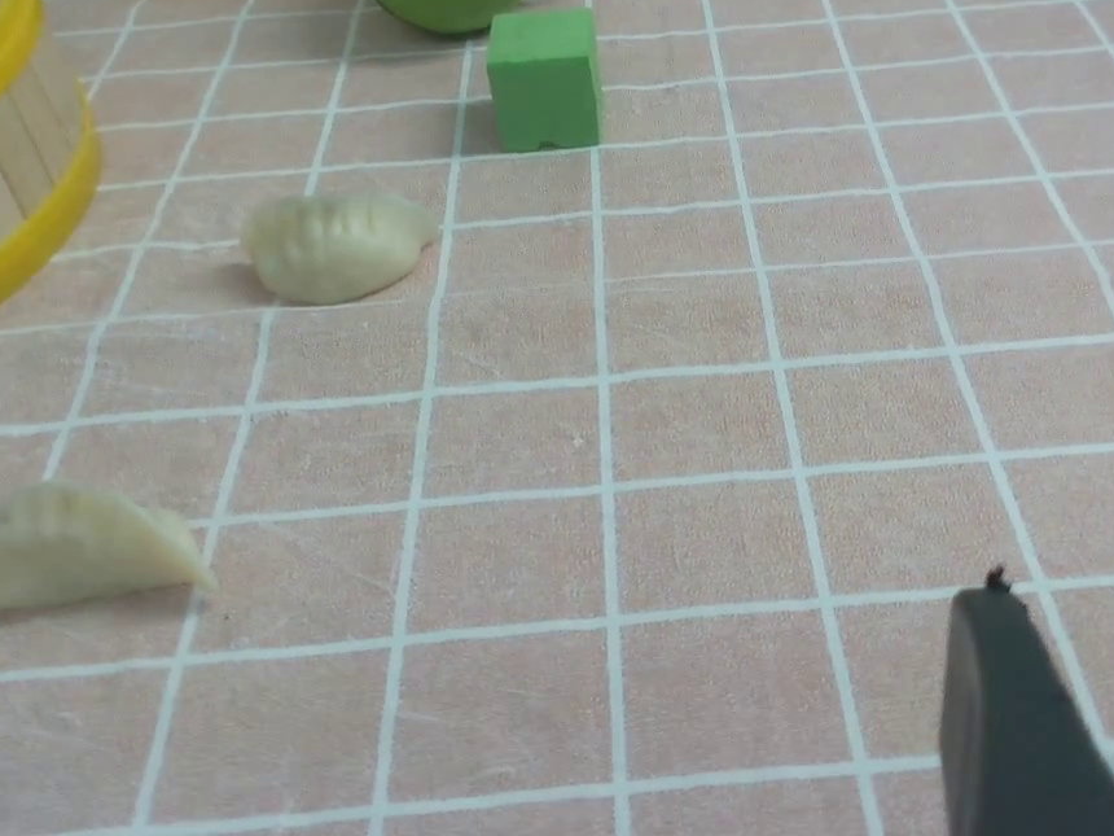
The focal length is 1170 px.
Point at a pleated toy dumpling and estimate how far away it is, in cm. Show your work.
Pixel: (65, 546)
Edge pixels: (56, 481), (78, 602)
Size in pixels = √((78 − 56)² + (602 − 481)²) = 123 px
Real size ≈ 3.0 cm
Distance = focal length × real size ÷ size in pixels = 1170 × 3.0 ÷ 123 = 28.5 cm
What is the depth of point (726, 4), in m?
0.481
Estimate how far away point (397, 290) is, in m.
0.359
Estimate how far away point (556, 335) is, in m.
0.338
